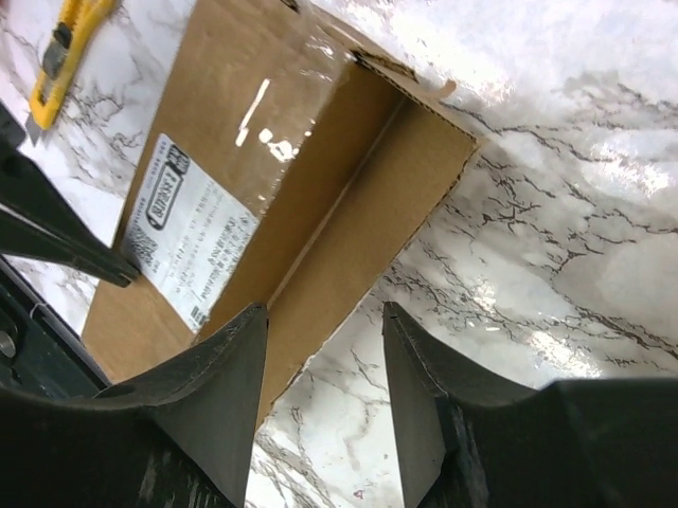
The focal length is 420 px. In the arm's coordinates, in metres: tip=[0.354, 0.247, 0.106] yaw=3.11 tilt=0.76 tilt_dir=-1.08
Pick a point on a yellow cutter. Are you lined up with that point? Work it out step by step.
Yellow cutter: pixel (81, 16)
Going straight down, the gripper lands at: (371, 278)
Gap right in the picture ≈ -0.218 m
Gap up in the picture ≈ 0.149 m
Picture right, in the arm's axes = (cos(yaw), sin(yaw)) = (cos(3.11), sin(3.11)) = (-1.000, 0.032)
Picture up, in the arm's axes = (-sin(yaw), cos(yaw)) = (-0.032, -1.000)
Move = gap right × picture right + gap up × picture up = -0.218 × (-1.000, 0.032) + 0.149 × (-0.032, -1.000) = (0.213, -0.156) m
Target = tip + move = (0.354, 0.247) + (0.213, -0.156) = (0.567, 0.091) m
Length of the move = √(0.213² + (-0.156)²) = 0.264 m
Lined up (within 0.02 m)? 0.264 ≥ 0.02, so no
